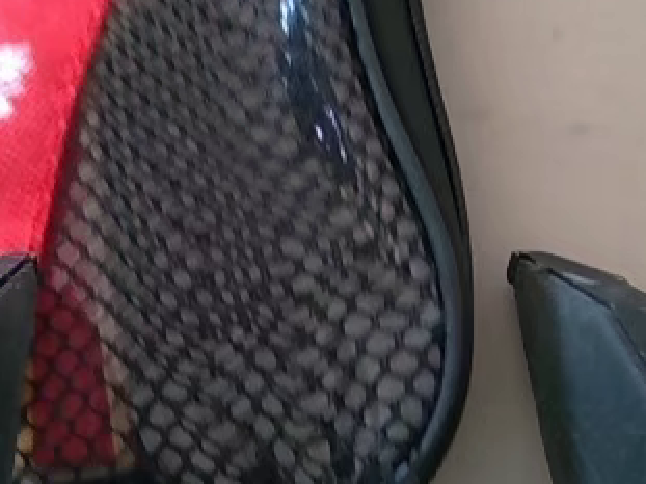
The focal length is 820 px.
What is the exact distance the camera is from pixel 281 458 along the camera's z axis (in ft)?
0.38

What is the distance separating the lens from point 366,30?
0.440 feet

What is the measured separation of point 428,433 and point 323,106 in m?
0.05

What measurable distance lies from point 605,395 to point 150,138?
0.08 m

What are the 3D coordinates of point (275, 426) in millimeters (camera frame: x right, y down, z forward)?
(-7, 26, 116)

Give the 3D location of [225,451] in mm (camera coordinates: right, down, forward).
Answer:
(-14, 30, 115)

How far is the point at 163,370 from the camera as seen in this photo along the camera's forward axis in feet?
0.39

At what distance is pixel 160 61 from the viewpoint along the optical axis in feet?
0.45

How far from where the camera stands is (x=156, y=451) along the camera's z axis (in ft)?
0.38

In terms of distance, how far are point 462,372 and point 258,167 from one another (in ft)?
0.14

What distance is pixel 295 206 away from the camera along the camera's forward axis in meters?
0.12

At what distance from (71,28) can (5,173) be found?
30 millimetres

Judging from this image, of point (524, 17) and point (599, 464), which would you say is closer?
point (599, 464)

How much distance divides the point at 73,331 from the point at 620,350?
0.07 m

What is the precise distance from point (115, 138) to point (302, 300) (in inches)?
1.64

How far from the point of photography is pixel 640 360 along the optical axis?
93 millimetres

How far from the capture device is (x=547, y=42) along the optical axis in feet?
0.45

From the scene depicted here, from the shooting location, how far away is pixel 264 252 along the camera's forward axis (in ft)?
0.41

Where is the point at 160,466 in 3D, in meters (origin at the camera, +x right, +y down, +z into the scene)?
(-0.023, 0.032, 0.115)
